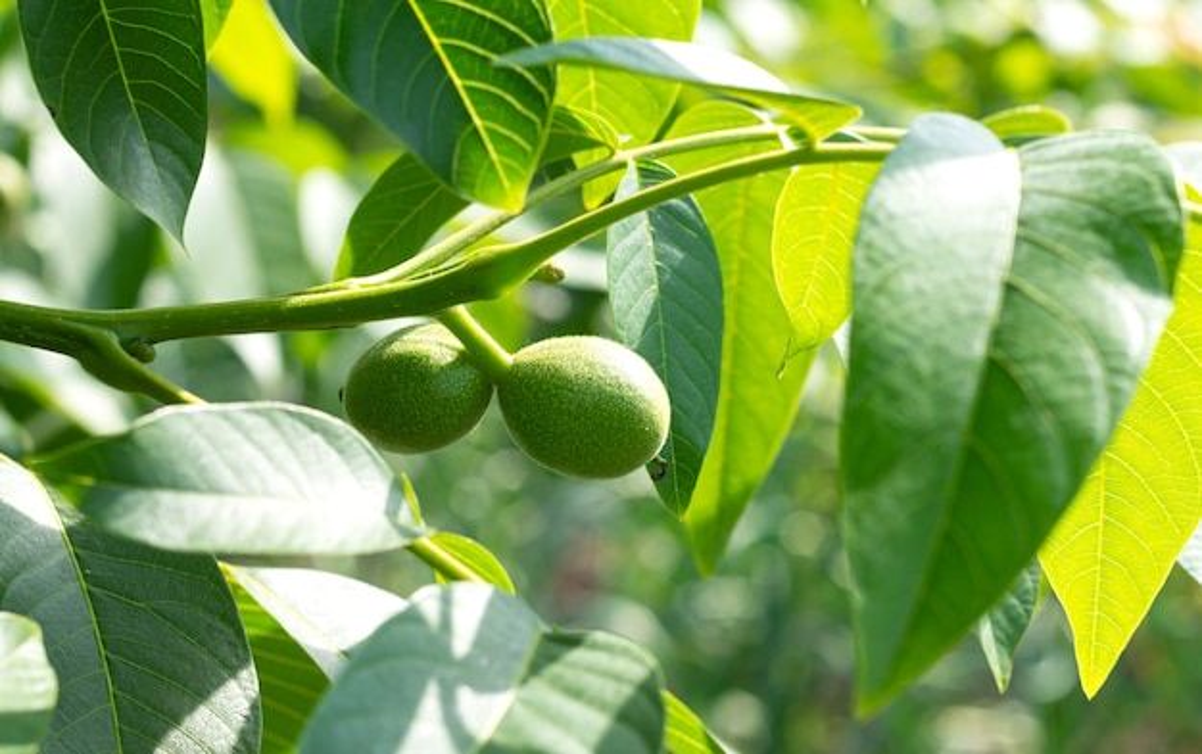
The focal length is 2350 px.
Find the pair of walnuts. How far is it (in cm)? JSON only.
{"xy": [534, 398], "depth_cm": 56.3}
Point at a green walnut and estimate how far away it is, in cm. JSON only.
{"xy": [584, 407], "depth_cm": 55.7}
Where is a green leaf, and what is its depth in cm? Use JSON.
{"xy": [985, 363], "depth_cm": 42.1}
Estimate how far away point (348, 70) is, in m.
0.517
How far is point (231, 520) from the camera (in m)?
0.447
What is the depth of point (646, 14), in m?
0.589
